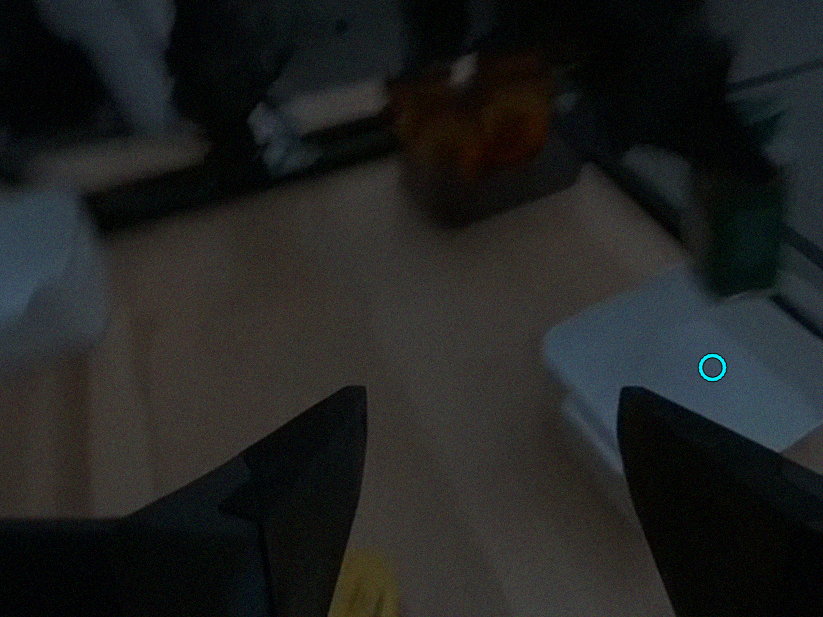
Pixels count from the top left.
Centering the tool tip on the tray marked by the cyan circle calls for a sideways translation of 0.201 meters to the right.
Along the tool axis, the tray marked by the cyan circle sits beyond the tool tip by 0.292 meters.
